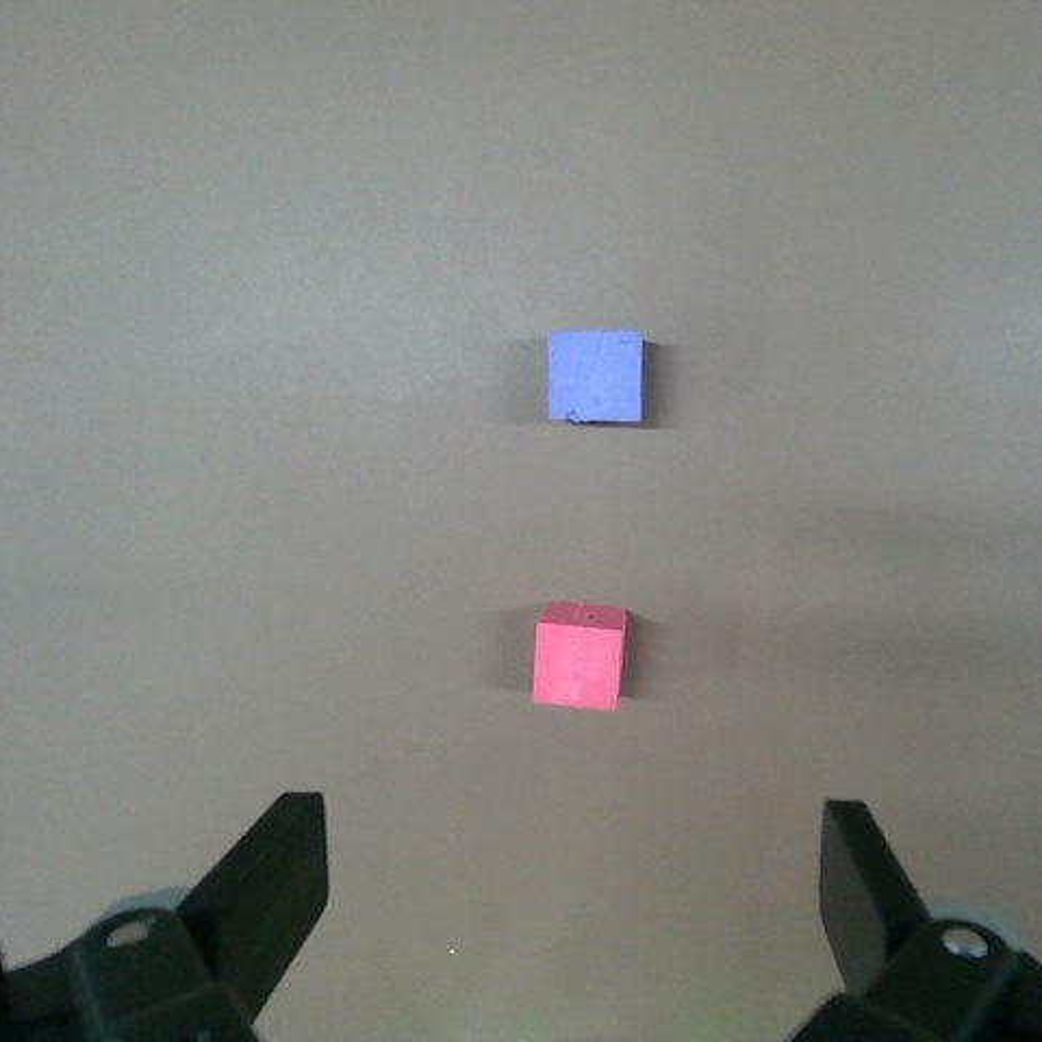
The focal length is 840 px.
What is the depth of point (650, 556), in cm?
63.3
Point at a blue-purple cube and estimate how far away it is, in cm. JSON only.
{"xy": [593, 376], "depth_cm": 55.8}
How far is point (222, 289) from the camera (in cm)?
61.7
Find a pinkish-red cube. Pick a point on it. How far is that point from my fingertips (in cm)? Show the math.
Where the fingertips would meet: pixel (574, 848), depth ~ 16.4 cm
Pinkish-red cube: pixel (580, 656), depth ~ 58.6 cm
Ahead = object depth - fingertip depth = 58.6 - 16.4 = 42.2 cm
Right of the fingertips ~ -2.2 cm
Down from the fingertips ~ 2.6 cm
Distance = sqrt(ahead**2 + right**2 + down**2) = sqrt(42.2**2 + (-2.2)**2 + 2.6**2) = 42.3 cm
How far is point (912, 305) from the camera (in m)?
0.598
